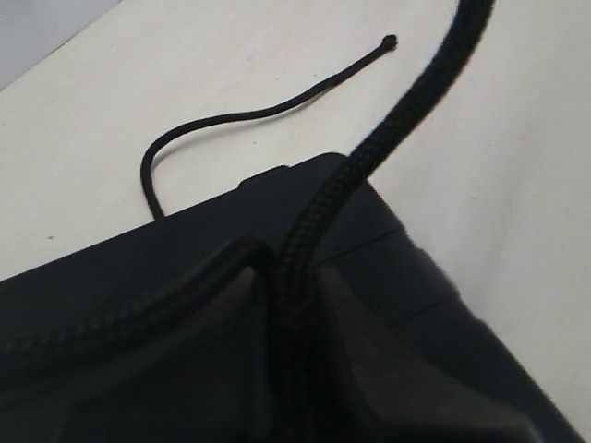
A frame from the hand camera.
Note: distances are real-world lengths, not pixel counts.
* **measured distance the spot at (511, 269) to the spot at (480, 355):** 0.11 m
* **the spot at (99, 36) observed depth:** 0.45 m
* **est. distance the spot at (91, 31) to the spot at (551, 365):** 0.46 m
* **the spot at (431, 220) depth:** 0.29 m
* **distance from camera to the spot at (91, 31):** 0.45 m
